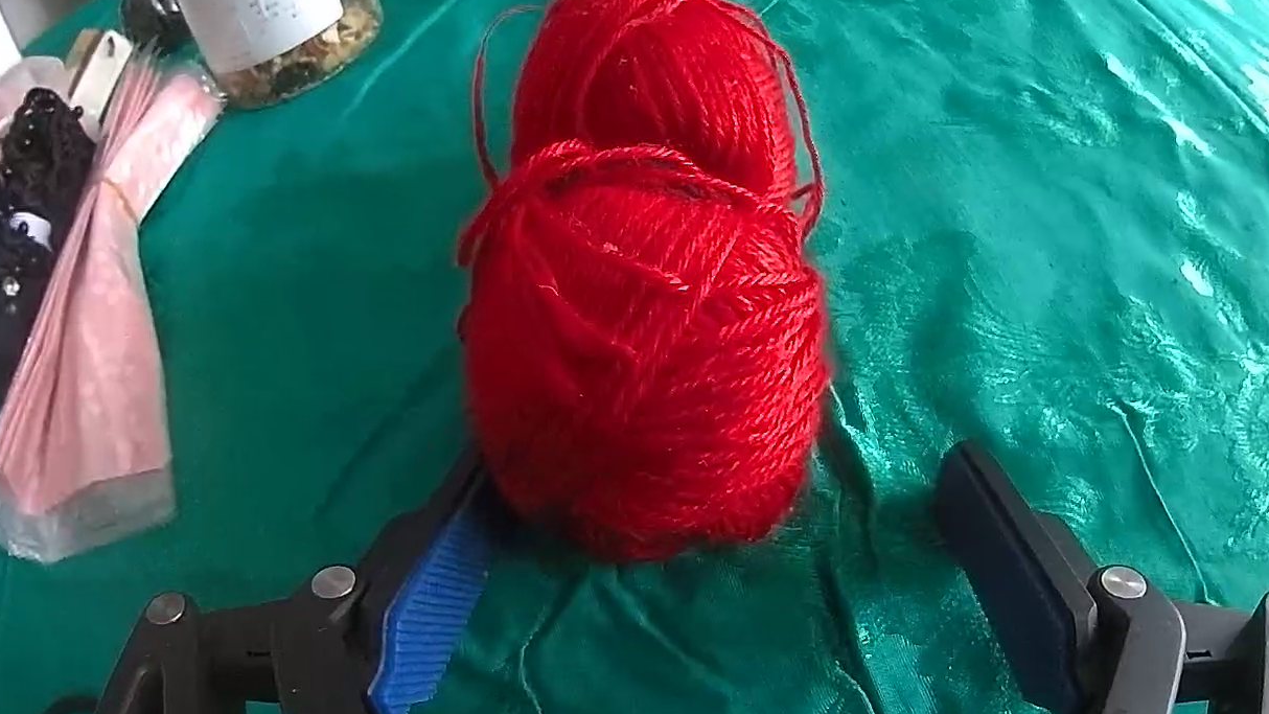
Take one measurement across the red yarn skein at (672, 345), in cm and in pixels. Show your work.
Actual size ≈ 5.2 cm
Edges: (466, 359), (822, 335)
Size in pixels = √((822 - 466)² + (359 - 335)²) = 357 px
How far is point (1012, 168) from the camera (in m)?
0.17
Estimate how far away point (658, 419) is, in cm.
8.1
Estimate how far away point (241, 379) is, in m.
0.13
